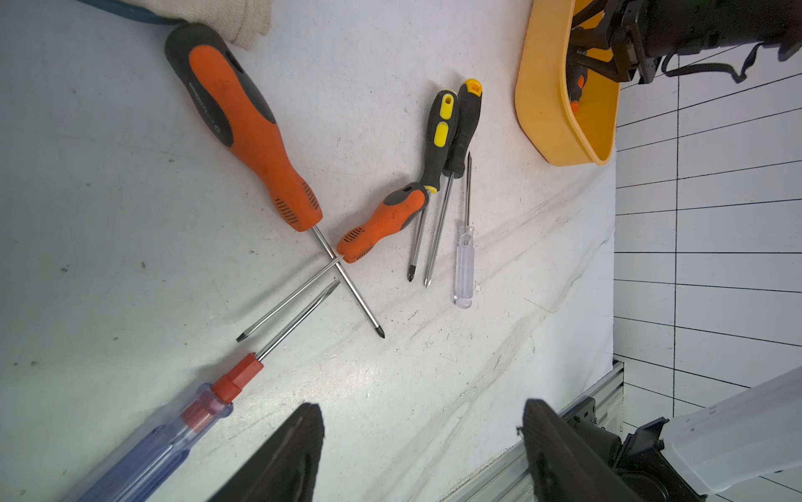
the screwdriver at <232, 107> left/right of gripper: Left.
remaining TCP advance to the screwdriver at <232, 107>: 8.5 centimeters.
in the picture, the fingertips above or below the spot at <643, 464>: Above.
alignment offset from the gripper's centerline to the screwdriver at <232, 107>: Left by 8.5 centimeters / up by 8.5 centimeters.
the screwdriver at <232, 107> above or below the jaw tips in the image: Above.
